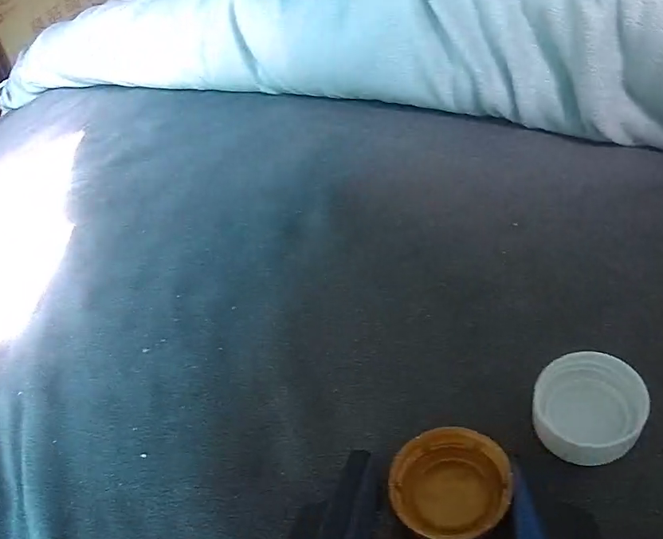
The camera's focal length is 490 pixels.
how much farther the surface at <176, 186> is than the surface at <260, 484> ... 13.6 cm
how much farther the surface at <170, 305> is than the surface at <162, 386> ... 2.9 cm
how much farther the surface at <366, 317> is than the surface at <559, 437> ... 5.5 cm
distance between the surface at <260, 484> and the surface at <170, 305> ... 8.9 cm
